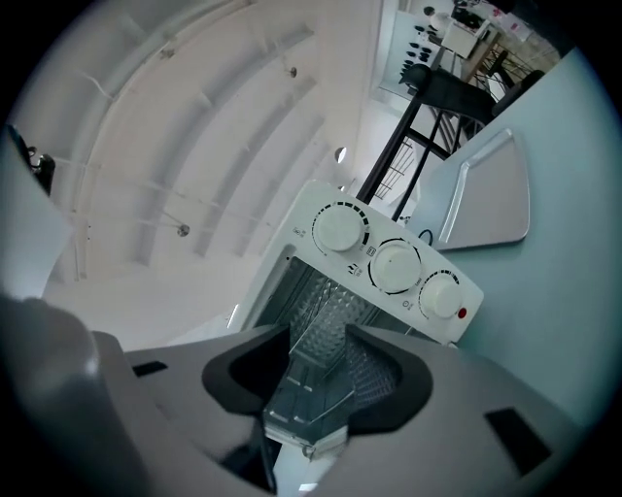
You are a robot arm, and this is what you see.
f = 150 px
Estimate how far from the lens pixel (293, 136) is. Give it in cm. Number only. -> 332.3
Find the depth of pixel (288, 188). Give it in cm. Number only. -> 435.7
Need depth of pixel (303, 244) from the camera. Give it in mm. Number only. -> 143
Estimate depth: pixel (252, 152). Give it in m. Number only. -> 2.798
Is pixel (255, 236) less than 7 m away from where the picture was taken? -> Yep.
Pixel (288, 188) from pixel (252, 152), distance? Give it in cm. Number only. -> 168.2
